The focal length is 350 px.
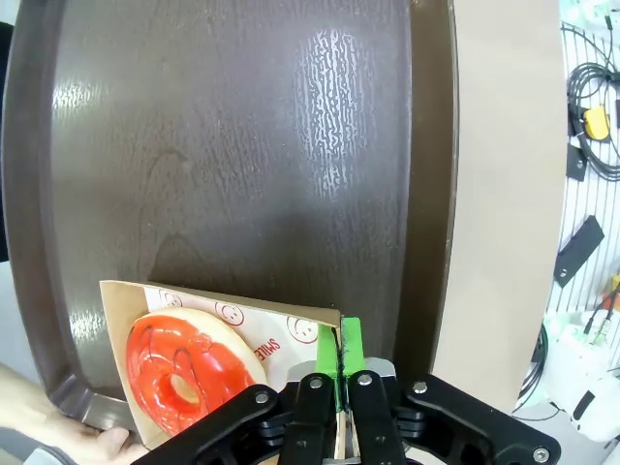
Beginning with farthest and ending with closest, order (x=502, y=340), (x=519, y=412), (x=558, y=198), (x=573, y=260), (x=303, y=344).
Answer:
(x=519, y=412) > (x=573, y=260) > (x=502, y=340) > (x=558, y=198) > (x=303, y=344)

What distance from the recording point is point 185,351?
0.514ft

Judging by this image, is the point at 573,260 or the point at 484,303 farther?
the point at 573,260

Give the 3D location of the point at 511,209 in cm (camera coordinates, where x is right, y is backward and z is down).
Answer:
(26.4, -40.4, -3.5)

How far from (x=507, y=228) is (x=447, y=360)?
20.4 cm

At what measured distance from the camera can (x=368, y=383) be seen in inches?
3.92

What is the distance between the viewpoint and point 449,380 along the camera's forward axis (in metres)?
0.46

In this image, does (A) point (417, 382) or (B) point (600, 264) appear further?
(B) point (600, 264)

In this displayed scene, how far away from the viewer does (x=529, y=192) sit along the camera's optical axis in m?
0.40

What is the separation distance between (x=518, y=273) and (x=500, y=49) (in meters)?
0.30

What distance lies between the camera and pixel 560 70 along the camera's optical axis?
356 mm

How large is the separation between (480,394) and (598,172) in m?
0.46

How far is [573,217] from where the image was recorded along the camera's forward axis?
0.55 meters

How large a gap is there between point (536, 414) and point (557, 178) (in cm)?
59.4

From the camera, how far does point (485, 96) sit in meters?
0.37

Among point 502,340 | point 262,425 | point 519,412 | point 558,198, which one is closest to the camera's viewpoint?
point 262,425

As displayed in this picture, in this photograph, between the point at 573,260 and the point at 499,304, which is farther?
the point at 573,260

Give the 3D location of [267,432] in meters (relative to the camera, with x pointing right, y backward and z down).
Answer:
(-0.012, -0.094, 0.059)

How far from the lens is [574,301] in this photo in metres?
0.58

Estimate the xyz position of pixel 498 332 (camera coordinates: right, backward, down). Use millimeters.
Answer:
(274, -444, 139)

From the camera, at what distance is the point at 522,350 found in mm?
450

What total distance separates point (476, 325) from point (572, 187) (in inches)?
13.94

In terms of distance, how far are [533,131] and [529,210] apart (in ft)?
0.35
